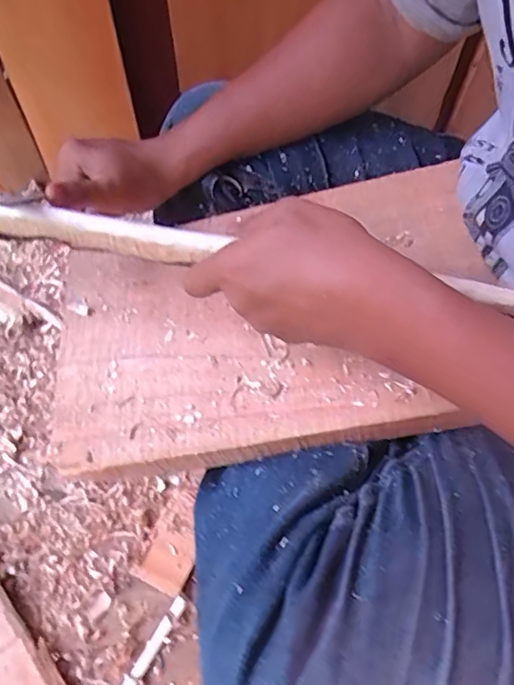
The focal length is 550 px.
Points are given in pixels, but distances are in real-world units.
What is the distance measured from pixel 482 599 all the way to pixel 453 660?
35 millimetres

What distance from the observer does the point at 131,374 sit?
0.389 m

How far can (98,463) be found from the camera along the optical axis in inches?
14.31

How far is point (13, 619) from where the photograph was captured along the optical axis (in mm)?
450

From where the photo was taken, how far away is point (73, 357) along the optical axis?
408mm

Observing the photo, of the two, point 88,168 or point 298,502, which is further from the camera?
point 88,168

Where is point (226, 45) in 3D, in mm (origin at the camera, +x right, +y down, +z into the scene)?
(-30, -298, 549)

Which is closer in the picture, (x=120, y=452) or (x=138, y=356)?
(x=120, y=452)

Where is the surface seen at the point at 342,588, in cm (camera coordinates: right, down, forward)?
(4.1, 11.9, 26.2)

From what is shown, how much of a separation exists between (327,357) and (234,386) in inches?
2.55

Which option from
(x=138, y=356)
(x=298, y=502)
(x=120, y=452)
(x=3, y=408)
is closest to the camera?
(x=298, y=502)

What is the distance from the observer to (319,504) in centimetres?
30.8

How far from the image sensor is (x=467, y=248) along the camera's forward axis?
14.90 inches

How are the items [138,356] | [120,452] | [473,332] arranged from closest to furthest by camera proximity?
1. [473,332]
2. [120,452]
3. [138,356]

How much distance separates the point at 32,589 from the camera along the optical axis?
475 millimetres

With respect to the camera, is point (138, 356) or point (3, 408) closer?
point (138, 356)

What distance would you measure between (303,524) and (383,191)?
26.2cm

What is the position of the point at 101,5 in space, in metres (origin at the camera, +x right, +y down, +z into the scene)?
(-0.157, -0.341, 0.553)

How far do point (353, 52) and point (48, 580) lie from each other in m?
0.504

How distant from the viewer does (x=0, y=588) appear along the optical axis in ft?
1.515

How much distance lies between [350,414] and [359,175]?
22.5 centimetres

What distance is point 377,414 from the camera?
0.334 metres

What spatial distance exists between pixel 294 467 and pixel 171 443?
3.22 inches
